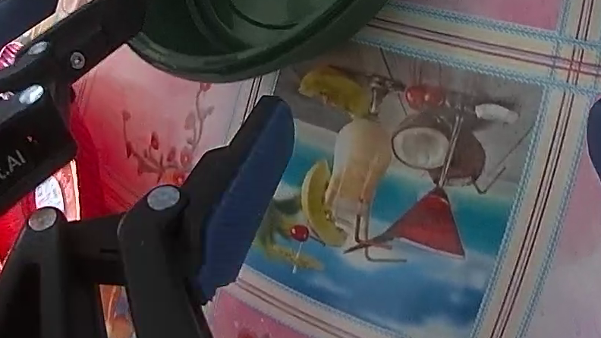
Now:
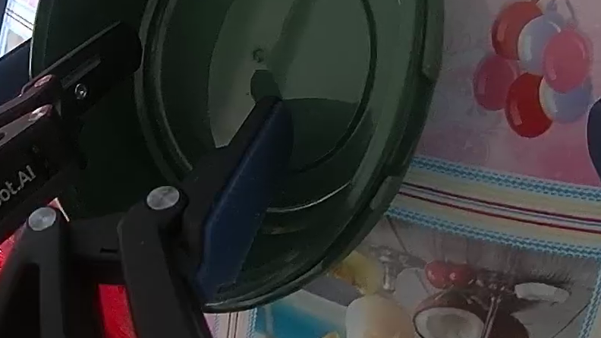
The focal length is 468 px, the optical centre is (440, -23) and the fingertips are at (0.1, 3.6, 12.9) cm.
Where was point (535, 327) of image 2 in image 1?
[490, 147]
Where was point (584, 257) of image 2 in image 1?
[530, 84]
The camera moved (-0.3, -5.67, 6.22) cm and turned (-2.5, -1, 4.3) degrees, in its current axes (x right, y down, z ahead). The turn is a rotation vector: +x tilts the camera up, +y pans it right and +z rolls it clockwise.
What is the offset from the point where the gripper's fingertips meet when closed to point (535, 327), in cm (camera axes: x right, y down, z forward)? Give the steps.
Match in image 1: (490, 147)
Lens distortion: too large to triangulate
Estimated depth ≈ 12.1 cm
Right of the camera ≈ 3.1 cm
Down from the camera ≈ 11.6 cm
From the fingertips = (right, down, depth) - fingertips = (3.1, 11.6, 12.1) - (0.1, 3.6, 12.9) = (3.0, 8.0, -0.8) cm
Would the fingertips close on that exact spot? no
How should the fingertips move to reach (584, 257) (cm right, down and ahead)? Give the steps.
Match in image 1: (530, 84)
Lens distortion: too large to triangulate
Estimated depth ≈ 12.5 cm
Right of the camera ≈ 4.6 cm
Down from the camera ≈ 8.9 cm
From the fingertips = (right, down, depth) - fingertips = (4.6, 8.9, 12.5) - (0.1, 3.6, 12.9) = (4.5, 5.3, -0.4) cm
Would the fingertips close on that exact spot? no
